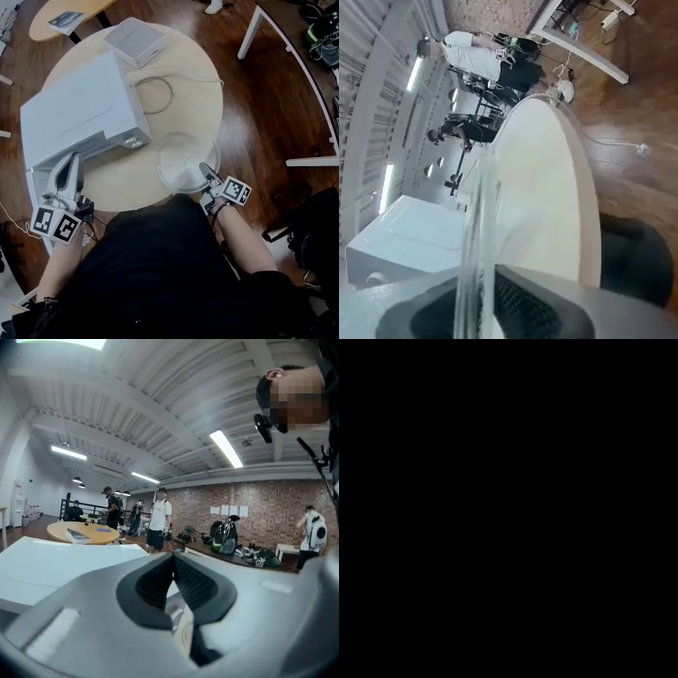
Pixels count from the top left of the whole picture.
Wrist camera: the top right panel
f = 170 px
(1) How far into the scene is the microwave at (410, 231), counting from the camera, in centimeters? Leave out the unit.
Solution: 30.4
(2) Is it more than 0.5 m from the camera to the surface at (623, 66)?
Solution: yes
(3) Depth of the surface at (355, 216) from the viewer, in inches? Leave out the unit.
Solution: 93.9
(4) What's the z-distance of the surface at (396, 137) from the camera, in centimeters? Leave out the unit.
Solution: 388.2
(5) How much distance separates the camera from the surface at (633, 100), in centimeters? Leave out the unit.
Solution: 90.7
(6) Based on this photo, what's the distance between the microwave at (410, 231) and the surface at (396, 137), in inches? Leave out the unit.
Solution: 179.4
